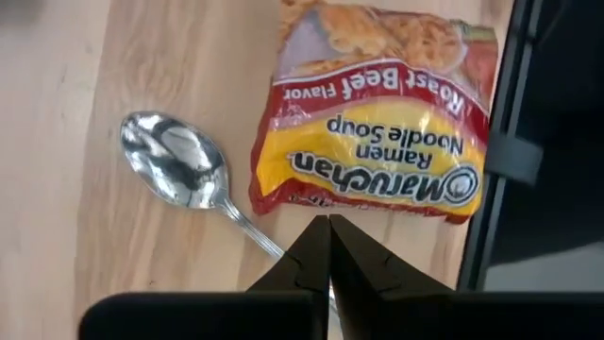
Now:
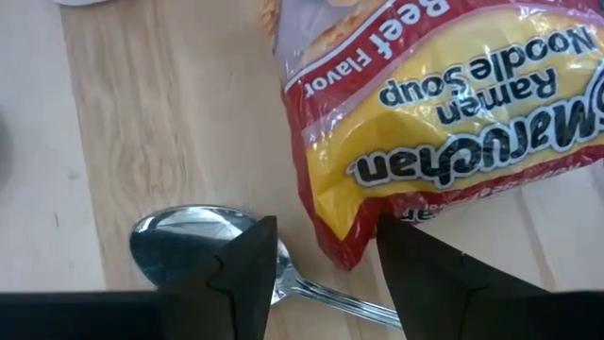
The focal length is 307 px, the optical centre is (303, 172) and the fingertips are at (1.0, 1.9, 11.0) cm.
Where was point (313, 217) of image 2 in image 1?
[253, 172]
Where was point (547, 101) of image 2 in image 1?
[421, 171]
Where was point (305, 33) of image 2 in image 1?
[304, 53]
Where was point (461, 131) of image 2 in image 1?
[364, 165]
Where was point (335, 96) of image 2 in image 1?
[301, 107]
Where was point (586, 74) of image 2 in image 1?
[449, 166]
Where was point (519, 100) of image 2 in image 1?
[406, 163]
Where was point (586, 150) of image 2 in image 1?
[430, 208]
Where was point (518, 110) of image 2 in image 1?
[403, 168]
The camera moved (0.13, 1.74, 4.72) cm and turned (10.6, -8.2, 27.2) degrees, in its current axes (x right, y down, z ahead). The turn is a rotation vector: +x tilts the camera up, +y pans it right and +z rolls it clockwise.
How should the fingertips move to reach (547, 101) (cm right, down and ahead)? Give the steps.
Match in image 1: (421, 171)
Lens distortion: small
With the camera's turn undone = (421, 171) rotated by (-10.6, 8.2, -27.2) degrees = (472, 159)
Shift in x = 472 - 547 = -75 px
Pixels from centre = 472 - 303 = 169 px
Depth = (focal length * move right - pixels from centre * move ahead) / shift = (307 * 0.13 - 169 * 4.72) / (-75) = (39.91 - 797.68) / (-75) = -757.77 / (-75) = 10.1 cm
Right of the camera = (x - centre x) * depth / focal length = (547 - 303) * 10.1 / 307 = 8.0 cm
Down from the camera = (y - centre y) * depth / focal length = (101 - 172) * 10.1 / 307 = -2.3 cm
Offset = (right, down, depth) - fingertips = (8.0, -2.3, 10.1) - (1.0, 1.9, 11.0) = (7.0, -4.2, -0.9) cm
If I closed now, would that point be between the fingertips? no
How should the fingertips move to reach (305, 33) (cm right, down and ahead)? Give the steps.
Match in image 1: (304, 53)
Lens distortion: small
With the camera's turn undone = (304, 53) rotated by (-10.6, 8.2, -27.2) degrees = (306, 115)
Shift in y = 115 - 33 = 82 px
Pixels from centre = 115 - 172 = -57 px
Depth = (focal length * move down - pixels from centre * move ahead) / shift = (307 * 1.74 - (-57) * 4.72) / 82 = (534.18 - (-269.04)) / 82 = 803.22 / 82 = 9.8 cm
Right of the camera = (x - centre x) * depth / focal length = (305 - 303) * 9.8 / 307 = 0.1 cm
Down from the camera = (y - centre y) * depth / focal length = (33 - 172) * 9.8 / 307 = -4.4 cm
Offset = (right, down, depth) - fingertips = (0.1, -4.4, 9.8) - (1.0, 1.9, 11.0) = (-0.9, -6.3, -1.2) cm
If I closed now, would that point be between the fingertips? no
